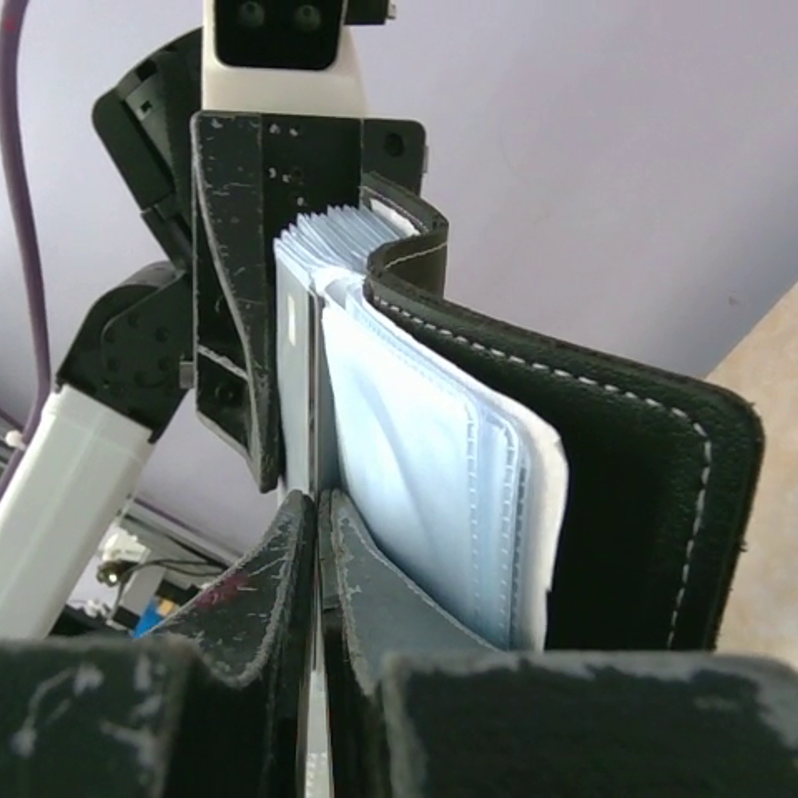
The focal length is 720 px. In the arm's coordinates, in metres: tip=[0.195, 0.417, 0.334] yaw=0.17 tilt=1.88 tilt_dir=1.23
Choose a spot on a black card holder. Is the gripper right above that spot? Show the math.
Black card holder: pixel (659, 431)
Where the gripper would land: right of the picture
Gap right in the picture ≈ 0.051 m, ignoring height (the point only appears left of the landing spot because of the viewpoint)
Gap up in the picture ≈ -0.067 m
Picture right, in the arm's axes = (cos(yaw), sin(yaw)) = (cos(0.17), sin(0.17)) = (0.986, 0.169)
Picture up, in the arm's axes = (-sin(yaw), cos(yaw)) = (-0.169, 0.986)
Move = gap right * picture right + gap up * picture up = 0.051 * (0.986, 0.169) + (-0.067) * (-0.169, 0.986) = (0.062, -0.057) m
Target = tip + move = (0.195, 0.417) + (0.062, -0.057) = (0.257, 0.360) m
Length of the move = sqrt(0.062^2 + (-0.057)^2) = 0.084 m
Lined up (within 0.02 m)? 0.084 >= 0.02, so no
